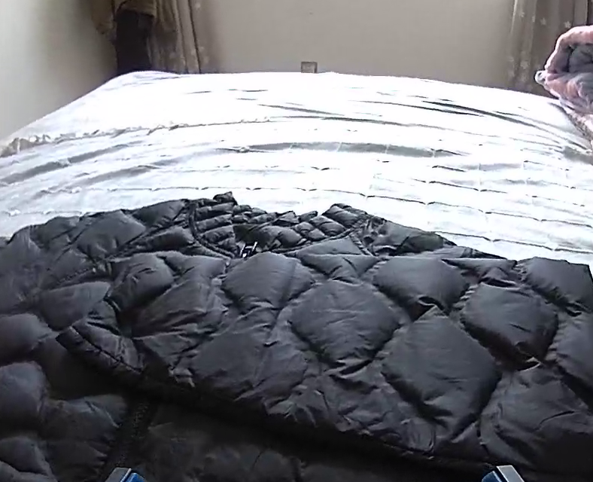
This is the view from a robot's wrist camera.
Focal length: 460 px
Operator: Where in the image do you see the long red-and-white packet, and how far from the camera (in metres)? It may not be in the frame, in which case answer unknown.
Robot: unknown
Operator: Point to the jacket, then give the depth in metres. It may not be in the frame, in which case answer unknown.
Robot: (313,359), 0.267 meters
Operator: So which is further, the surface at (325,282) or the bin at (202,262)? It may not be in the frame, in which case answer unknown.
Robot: unknown
